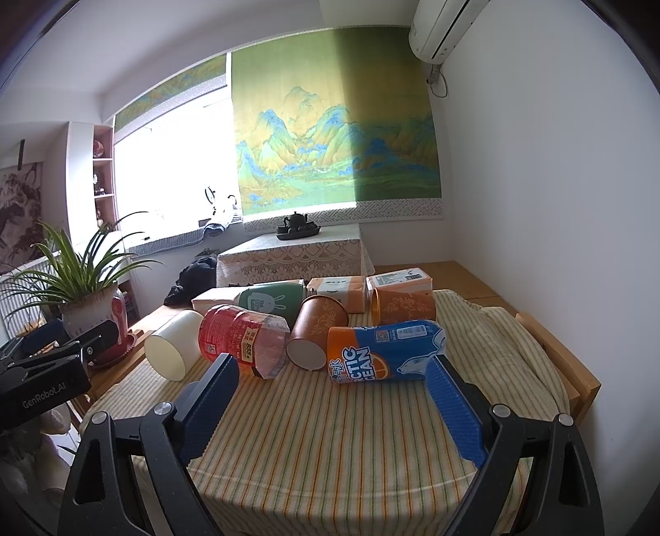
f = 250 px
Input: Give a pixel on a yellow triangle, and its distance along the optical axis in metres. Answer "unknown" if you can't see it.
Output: unknown
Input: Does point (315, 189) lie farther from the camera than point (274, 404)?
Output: yes
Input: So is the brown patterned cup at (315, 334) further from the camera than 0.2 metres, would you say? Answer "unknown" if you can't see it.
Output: yes
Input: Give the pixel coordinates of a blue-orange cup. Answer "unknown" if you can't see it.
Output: (386, 353)
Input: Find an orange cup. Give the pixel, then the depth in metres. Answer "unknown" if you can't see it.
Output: (402, 304), 0.338 metres
